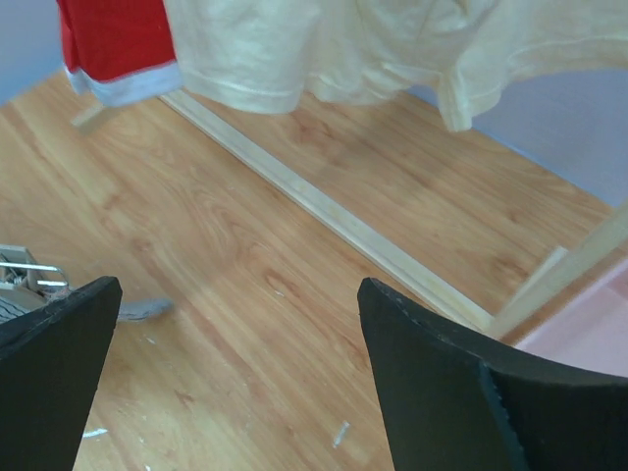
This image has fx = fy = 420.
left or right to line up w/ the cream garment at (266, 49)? The answer is right.
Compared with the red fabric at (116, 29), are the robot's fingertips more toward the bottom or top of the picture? The robot's fingertips are nearer the bottom of the picture than the red fabric at (116, 29).
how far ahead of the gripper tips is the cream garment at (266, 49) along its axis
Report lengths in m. Estimated 0.170 m.
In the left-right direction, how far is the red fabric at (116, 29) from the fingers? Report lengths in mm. Looks like 84 mm left.
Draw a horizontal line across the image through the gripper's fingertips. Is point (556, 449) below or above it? Point (556, 449) appears below the gripper's fingertips in the image.
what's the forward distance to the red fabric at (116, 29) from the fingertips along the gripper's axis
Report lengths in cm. 19.3 cm in the pointing direction.
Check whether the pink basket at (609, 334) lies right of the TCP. yes
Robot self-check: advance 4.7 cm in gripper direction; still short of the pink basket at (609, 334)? yes
